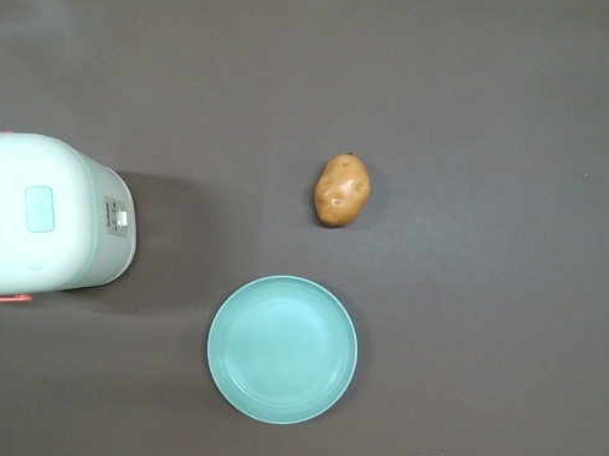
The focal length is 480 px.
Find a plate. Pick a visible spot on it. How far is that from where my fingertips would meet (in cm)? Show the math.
Where the fingertips would meet: pixel (283, 455), depth ≈ 15.5 cm
Plate: pixel (284, 349), depth ≈ 64.4 cm
Forward = object depth - fingertip depth = 64.4 - 15.5 = 48.9 cm
Right of the fingertips ≈ -3.0 cm
Down from the fingertips ≈ 2.5 cm
Straight-line distance = sqrt(forward^2 + right^2 + down^2) = sqrt(48.9^2 + (-3.0)^2 + 2.5^2) = 49.1 cm
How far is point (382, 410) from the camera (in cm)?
65.5
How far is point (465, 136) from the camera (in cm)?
64.1
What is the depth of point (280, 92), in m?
0.64
